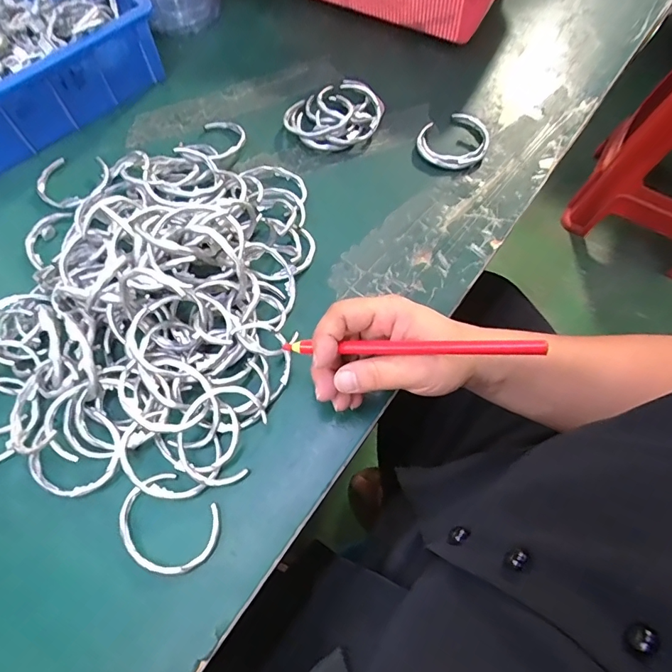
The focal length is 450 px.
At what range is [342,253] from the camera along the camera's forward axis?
15.24 inches

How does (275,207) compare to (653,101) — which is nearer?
(275,207)

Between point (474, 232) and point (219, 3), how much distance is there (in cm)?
39.8

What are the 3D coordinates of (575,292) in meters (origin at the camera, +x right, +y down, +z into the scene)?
(0.648, -0.118, 1.210)

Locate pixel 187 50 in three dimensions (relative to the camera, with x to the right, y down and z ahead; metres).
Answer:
(-0.163, -0.313, 0.490)

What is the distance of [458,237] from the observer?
39.3cm

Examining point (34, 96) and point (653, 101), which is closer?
point (34, 96)

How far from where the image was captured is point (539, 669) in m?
0.163

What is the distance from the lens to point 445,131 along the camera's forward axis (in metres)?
0.442

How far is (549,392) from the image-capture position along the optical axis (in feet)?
1.040

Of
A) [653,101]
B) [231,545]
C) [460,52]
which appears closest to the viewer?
[231,545]

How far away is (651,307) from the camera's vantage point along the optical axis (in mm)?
1181

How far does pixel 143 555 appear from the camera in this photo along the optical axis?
0.291 m

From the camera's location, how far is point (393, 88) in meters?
0.468

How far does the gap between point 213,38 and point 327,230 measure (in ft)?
0.951

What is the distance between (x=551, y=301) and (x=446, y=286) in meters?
0.994

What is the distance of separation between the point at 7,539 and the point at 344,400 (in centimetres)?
24.5

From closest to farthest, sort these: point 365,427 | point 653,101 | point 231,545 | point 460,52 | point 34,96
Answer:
point 231,545, point 365,427, point 34,96, point 460,52, point 653,101

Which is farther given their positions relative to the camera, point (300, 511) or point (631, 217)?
point (631, 217)

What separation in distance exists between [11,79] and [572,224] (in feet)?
4.570

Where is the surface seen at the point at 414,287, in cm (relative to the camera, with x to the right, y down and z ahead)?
(6.5, -4.1, 37.2)

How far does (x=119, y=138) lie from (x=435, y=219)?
31.7cm

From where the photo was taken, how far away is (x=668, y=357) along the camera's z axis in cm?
33.0
